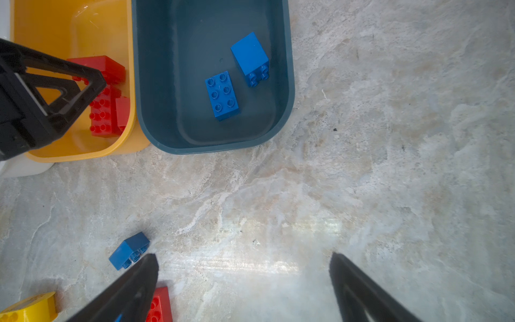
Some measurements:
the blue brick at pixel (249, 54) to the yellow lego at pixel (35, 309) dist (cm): 41.8
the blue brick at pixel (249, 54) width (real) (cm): 3.3
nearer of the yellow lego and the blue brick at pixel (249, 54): blue brick
